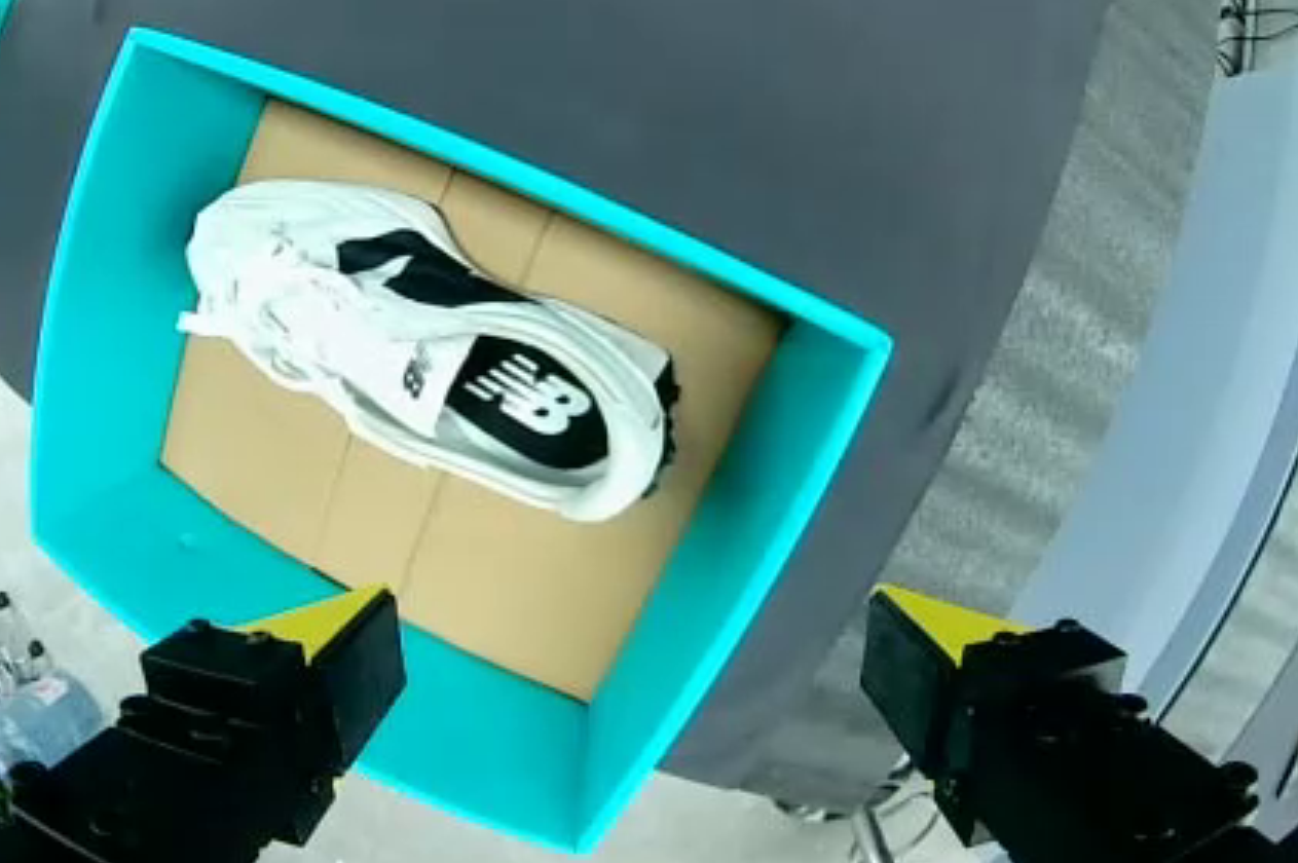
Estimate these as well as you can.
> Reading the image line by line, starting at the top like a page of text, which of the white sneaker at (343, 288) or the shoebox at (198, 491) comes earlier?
the white sneaker
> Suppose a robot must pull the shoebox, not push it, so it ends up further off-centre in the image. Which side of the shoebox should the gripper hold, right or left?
left
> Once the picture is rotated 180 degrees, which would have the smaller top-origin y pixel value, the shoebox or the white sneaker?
the shoebox
